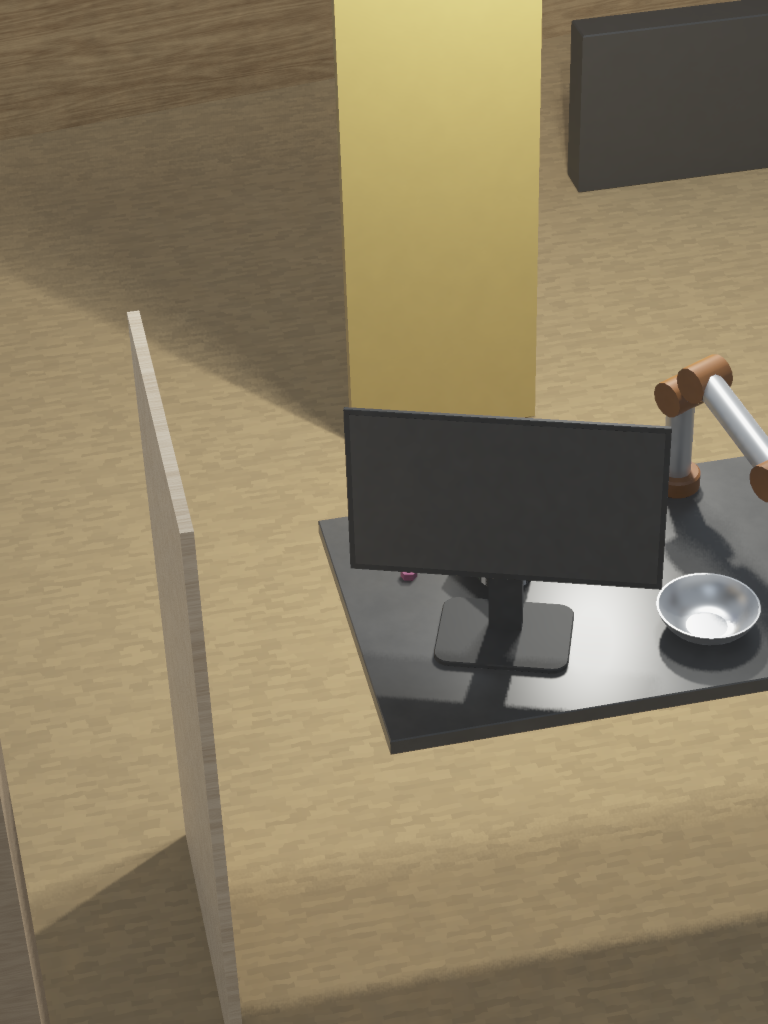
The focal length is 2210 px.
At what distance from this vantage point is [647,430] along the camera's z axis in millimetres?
3358

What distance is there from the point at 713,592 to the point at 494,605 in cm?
37.7

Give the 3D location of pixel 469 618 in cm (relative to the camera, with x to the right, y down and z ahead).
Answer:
(14.2, 17.7, 367.1)

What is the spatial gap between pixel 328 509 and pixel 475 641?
1.566 m

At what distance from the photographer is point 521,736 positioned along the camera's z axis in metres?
4.508

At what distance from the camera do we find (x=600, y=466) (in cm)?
340.9

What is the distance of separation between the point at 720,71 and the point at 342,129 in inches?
68.53

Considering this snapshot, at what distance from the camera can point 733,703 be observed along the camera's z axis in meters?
4.571

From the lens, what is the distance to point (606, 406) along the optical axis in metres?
5.461

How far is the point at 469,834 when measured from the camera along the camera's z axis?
4.288 metres

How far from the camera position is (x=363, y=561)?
358.9 centimetres

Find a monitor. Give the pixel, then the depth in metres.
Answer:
(507, 518), 3.495 metres

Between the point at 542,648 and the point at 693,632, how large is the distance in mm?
254

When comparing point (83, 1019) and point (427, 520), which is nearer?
point (427, 520)

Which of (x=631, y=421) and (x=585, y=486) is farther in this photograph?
(x=631, y=421)

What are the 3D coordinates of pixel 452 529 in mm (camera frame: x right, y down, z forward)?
(109, 28, 3524)

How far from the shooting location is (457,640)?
362.7cm
